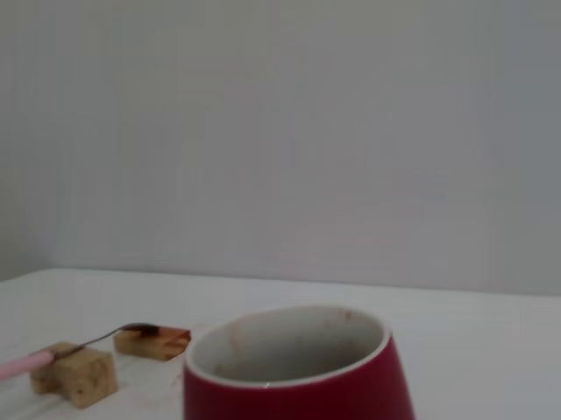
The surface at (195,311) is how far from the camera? 519mm.
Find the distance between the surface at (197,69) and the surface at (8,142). 344mm.
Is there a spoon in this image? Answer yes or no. Yes.
